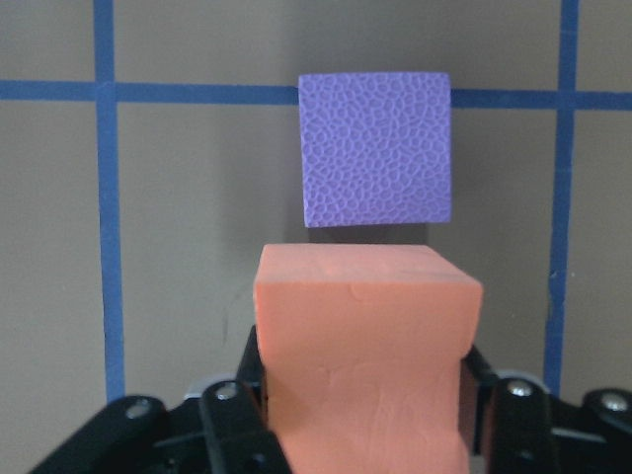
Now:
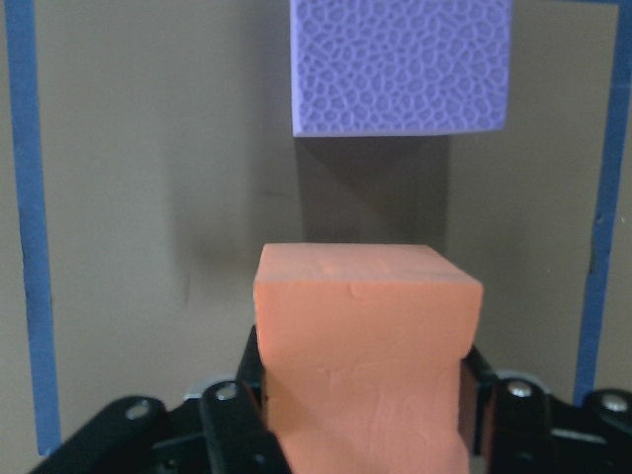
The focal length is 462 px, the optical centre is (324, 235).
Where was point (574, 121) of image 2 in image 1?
[527, 198]
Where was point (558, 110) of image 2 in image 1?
[514, 189]
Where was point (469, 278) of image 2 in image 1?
moved
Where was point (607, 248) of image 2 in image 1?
[561, 297]
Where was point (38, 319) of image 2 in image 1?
[112, 355]
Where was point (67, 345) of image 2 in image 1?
[134, 375]
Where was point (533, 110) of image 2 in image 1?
[494, 190]
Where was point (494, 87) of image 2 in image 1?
[444, 191]
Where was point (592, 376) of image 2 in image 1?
hidden
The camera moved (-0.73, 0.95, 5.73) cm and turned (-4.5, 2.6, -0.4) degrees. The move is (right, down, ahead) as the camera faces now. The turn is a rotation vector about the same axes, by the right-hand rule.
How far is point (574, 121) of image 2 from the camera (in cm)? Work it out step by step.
In image 1: (527, 198)
Lens distortion: small
With the camera's turn undone = (527, 198) rotated by (4.5, -2.6, 0.4) degrees = (505, 164)
Disparity in x = 505 - 574 = -69 px
Pixels from centre = 505 - 324 = 181 px
Depth = (focal length * move right - pixels from centre * move ahead) / disparity = (462 * (-0.73) - 181 * 5.73) / (-69) = (-337.26 - 1037.13) / (-69) = -1374.39 / (-69) = 19.9 cm
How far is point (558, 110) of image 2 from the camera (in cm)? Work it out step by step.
In image 1: (514, 189)
Lens distortion: small
With the camera's turn undone = (514, 189) rotated by (4.5, -2.6, 0.4) degrees = (492, 154)
Disparity in x = 492 - 558 = -66 px
Pixels from centre = 492 - 324 = 168 px
Depth = (focal length * move right - pixels from centre * move ahead) / disparity = (462 * (-0.73) - 168 * 5.73) / (-66) = (-337.26 - 962.64) / (-66) = -1299.9 / (-66) = 19.7 cm
